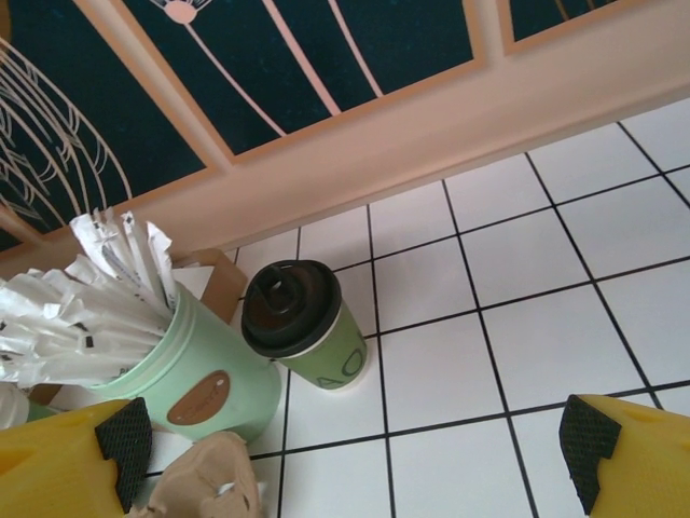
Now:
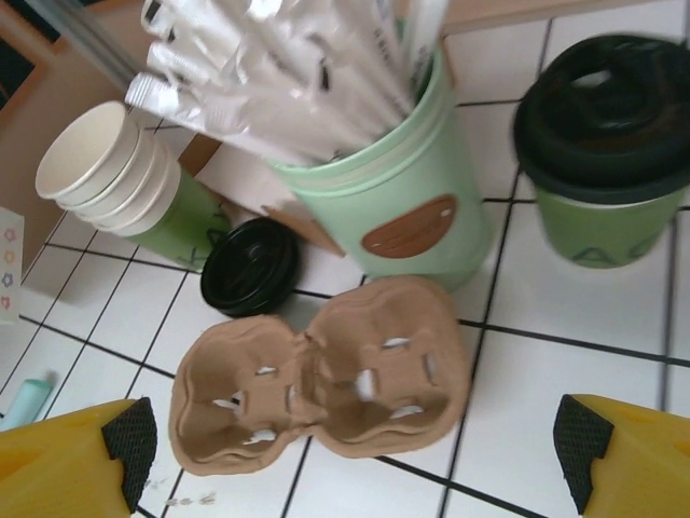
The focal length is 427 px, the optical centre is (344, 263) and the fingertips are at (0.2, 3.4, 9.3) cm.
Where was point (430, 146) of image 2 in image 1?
[187, 345]
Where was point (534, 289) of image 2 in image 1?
[309, 415]
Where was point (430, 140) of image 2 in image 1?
[186, 342]
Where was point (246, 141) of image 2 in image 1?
[61, 381]
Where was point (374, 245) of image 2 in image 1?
[178, 418]
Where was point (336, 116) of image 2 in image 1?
[108, 354]
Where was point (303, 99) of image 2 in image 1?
[80, 354]
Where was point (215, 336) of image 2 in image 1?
out of view
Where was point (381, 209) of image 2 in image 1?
[170, 394]
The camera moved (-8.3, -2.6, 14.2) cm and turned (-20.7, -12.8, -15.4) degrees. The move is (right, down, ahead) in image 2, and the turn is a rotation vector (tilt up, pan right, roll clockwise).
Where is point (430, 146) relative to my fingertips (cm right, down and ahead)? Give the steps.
Same point in image 1: (187, 345)
Lens distortion: small
Corrected for the turn = (187, 345) rotated by (20.7, 12.8, 15.4) degrees = (293, 160)
Disparity in x = 293 - 430 = -137 px
Pixels from centre = 293 - 344 = -51 px
Depth = (focal length * move right - pixels from centre * move ahead) / disparity = (427 * (-8.3) - (-51) * 14.2) / (-137) = (-3544.1 - (-724.2)) / (-137) = -2819.9 / (-137) = 20.6 cm
Right of the camera = (x - centre x) * depth / focal length = (430 - 344) * 20.6 / 427 = 4.1 cm
Down from the camera = (y - centre y) * depth / focal length = (146 - 263) * 20.6 / 427 = -5.6 cm
From the fingertips = (right, down, depth) - fingertips = (4.1, -5.6, 20.6) - (0.2, 3.4, 9.3) = (3.9, -9.0, 11.3) cm
If I closed now, would that point be between the fingertips? no
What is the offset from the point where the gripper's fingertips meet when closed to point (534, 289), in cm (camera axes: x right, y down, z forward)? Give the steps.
Same point in image 1: (309, 415)
Lens distortion: small
Corrected for the turn = (309, 415) rotated by (20.7, 12.8, 15.4) degrees = (387, 255)
Disparity in x = 387 - 534 = -147 px
Pixels from centre = 387 - 344 = 43 px
Depth = (focal length * move right - pixels from centre * move ahead) / disparity = (427 * (-8.3) - 43 * 14.2) / (-147) = (-3544.1 - 610.6) / (-147) = -4154.7 / (-147) = 28.3 cm
Right of the camera = (x - centre x) * depth / focal length = (534 - 344) * 28.3 / 427 = 12.6 cm
Down from the camera = (y - centre y) * depth / focal length = (289 - 263) * 28.3 / 427 = 1.7 cm
From the fingertips = (right, down, depth) - fingertips = (12.6, 1.7, 28.3) - (0.2, 3.4, 9.3) = (12.4, -1.7, 19.0) cm
If I closed now, would that point be between the fingertips? no
